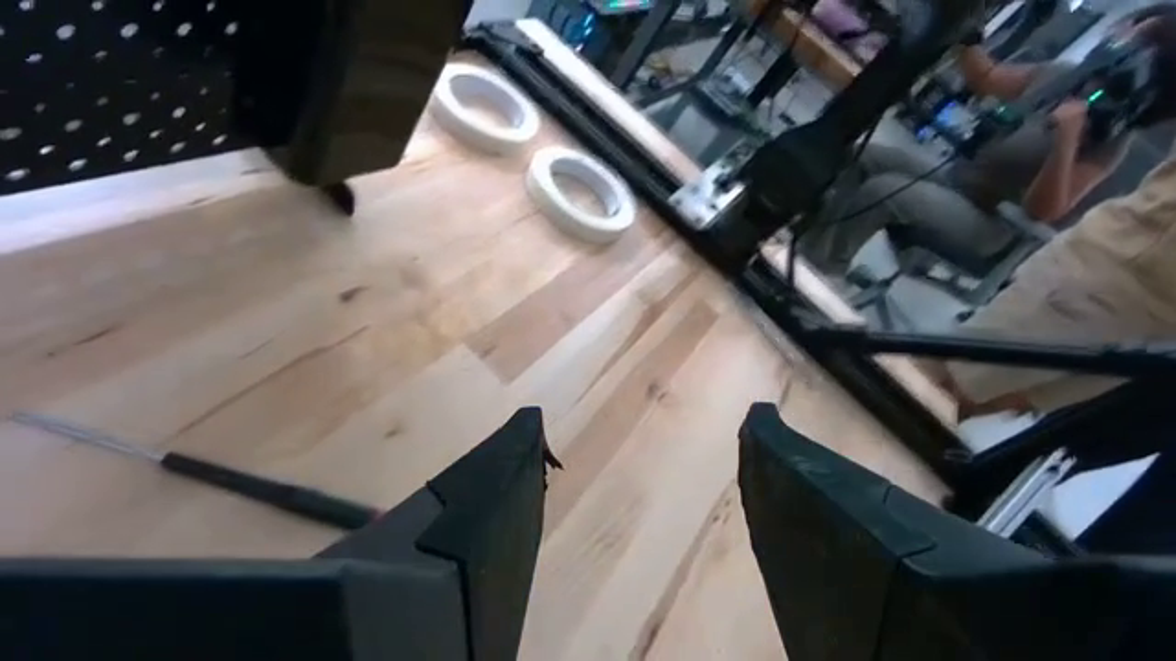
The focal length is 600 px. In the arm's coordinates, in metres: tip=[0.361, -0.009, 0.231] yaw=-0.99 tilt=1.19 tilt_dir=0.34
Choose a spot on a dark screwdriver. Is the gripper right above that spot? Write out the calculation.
Dark screwdriver: pixel (204, 470)
Spot straight below the gripper: below the image
Error right in the image ≈ -0.090 m
Error up in the image ≈ 0.087 m
Image right, in the arm's axes = (cos(yaw), sin(yaw)) = (cos(-0.99), sin(-0.99)) = (0.549, -0.836)
Image up, in the arm's axes = (-sin(yaw), cos(yaw)) = (0.836, 0.549)
Move = error right × image right + error up × image up = -0.090 × (0.549, -0.836) + 0.087 × (0.836, 0.549) = (0.023, 0.123) m
Target = tip + move = (0.361, -0.009) + (0.023, 0.123) = (0.384, 0.114) m
Distance to move = √(0.023² + 0.123²) = 0.125 m
Lined up (within 0.02 m)? 0.125 ≥ 0.02, so no
